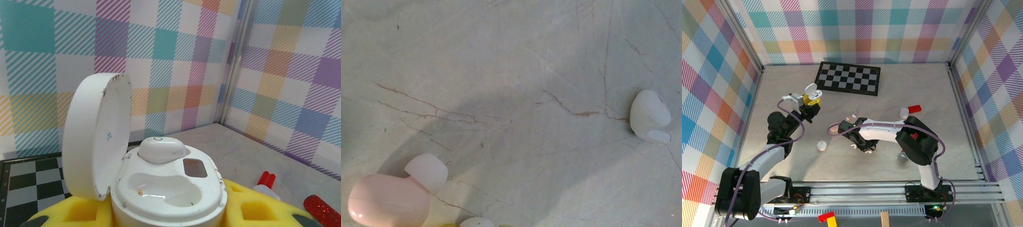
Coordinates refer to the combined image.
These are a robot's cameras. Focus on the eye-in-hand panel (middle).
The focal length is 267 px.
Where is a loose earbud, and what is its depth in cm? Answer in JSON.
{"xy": [649, 116], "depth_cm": 10.4}
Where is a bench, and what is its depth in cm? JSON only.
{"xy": [531, 57], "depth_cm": 8.5}
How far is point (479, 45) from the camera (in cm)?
7.8
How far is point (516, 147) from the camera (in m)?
0.09
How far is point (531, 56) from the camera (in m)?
0.09
